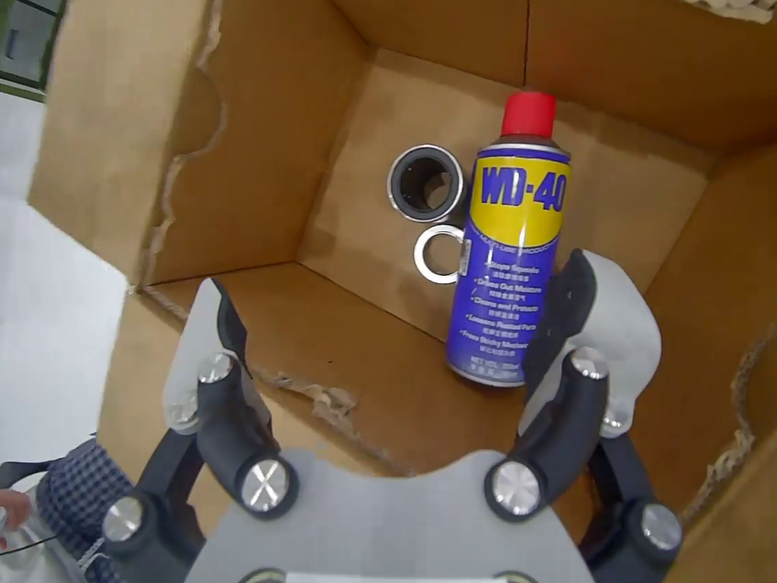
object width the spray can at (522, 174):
2.4 in.
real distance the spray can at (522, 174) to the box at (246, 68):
7.1 in.
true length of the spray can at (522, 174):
7.6 in.
